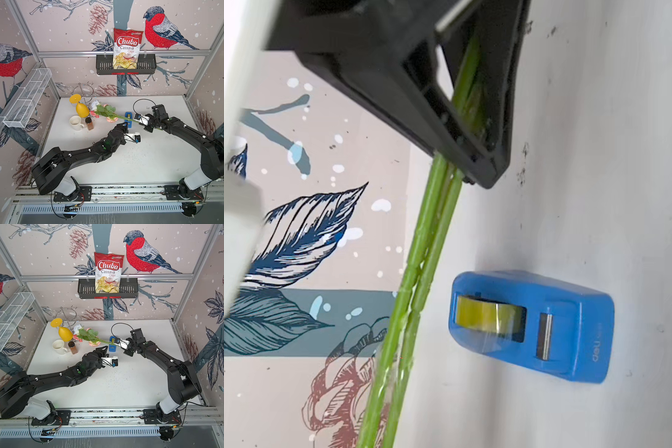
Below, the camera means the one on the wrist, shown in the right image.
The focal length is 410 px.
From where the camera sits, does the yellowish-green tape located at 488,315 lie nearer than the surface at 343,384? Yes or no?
Yes.
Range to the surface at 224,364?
Somewhere near 18.9 inches.
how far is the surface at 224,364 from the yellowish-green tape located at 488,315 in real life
Around 15.1 inches, point to point.
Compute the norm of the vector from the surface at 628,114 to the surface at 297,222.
It comes to 16.4 inches.
